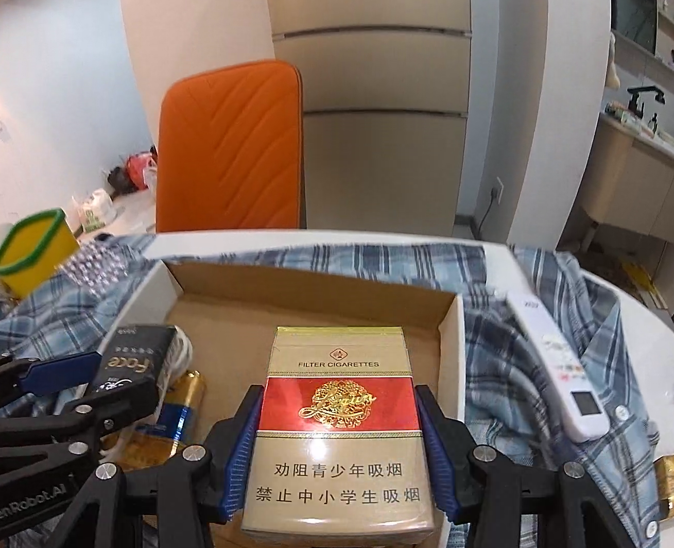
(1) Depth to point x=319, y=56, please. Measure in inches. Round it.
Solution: Its depth is about 27 in.
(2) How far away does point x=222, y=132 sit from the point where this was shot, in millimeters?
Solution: Around 466 mm.
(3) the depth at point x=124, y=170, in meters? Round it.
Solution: Point x=124, y=170 sits about 2.31 m away.
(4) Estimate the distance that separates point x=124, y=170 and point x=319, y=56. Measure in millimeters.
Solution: That's roughly 2507 mm.
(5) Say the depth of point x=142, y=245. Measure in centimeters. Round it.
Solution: About 35 cm.
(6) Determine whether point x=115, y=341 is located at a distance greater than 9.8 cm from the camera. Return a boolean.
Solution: True
